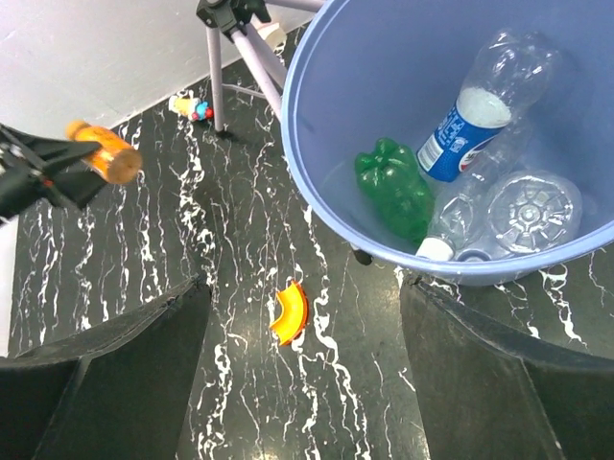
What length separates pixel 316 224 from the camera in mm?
548

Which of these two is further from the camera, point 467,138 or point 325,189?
point 467,138

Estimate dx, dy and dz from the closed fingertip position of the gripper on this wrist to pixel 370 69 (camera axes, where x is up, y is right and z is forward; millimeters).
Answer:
(163, 57, 177)

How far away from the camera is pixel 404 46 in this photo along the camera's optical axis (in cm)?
32.2

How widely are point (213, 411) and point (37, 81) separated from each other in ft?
2.15

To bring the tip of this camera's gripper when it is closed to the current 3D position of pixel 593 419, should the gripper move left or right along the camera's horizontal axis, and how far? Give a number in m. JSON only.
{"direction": "right", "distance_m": 0.042}

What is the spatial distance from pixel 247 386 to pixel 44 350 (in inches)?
19.51

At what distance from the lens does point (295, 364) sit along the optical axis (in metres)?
0.51

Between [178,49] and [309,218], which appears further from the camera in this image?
[178,49]

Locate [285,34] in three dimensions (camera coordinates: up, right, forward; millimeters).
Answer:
(351, -39, 655)

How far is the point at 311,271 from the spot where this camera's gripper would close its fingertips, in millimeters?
385

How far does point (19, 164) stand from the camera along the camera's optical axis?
0.49 m

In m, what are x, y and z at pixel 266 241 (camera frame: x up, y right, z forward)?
(-0.012, -0.063, 0.576)

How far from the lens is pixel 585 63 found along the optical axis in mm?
292

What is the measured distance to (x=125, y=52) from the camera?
0.65m

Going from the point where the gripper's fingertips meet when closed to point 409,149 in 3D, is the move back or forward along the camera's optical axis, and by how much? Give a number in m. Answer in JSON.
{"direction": "forward", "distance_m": 0.194}

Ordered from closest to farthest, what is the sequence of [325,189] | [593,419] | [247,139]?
[593,419], [325,189], [247,139]

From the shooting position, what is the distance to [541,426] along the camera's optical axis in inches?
2.37

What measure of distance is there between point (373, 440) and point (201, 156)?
524mm

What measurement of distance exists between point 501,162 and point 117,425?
393 mm

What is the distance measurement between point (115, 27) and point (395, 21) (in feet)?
1.69

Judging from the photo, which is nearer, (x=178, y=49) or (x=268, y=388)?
(x=268, y=388)

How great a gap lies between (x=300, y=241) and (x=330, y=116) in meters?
0.27

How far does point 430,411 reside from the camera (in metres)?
0.11

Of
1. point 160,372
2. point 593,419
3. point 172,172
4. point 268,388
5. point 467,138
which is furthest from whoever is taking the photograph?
point 172,172

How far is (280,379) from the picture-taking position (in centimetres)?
51.4

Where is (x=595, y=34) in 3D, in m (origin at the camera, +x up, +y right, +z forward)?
(0.143, 0.207, 0.268)
